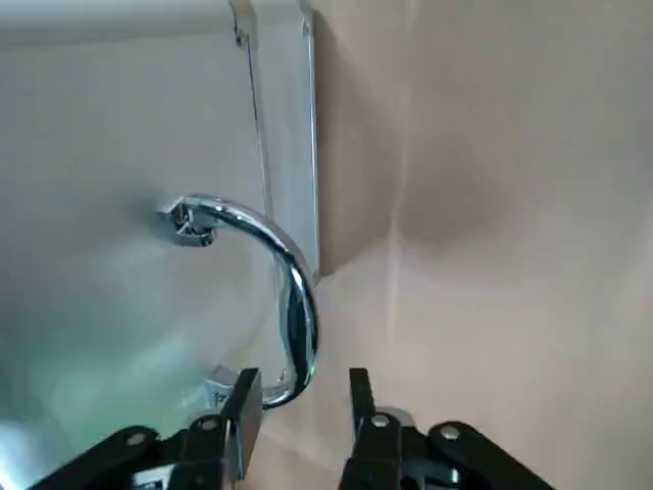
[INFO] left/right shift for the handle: 0.047 m left
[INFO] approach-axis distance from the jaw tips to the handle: 0.015 m
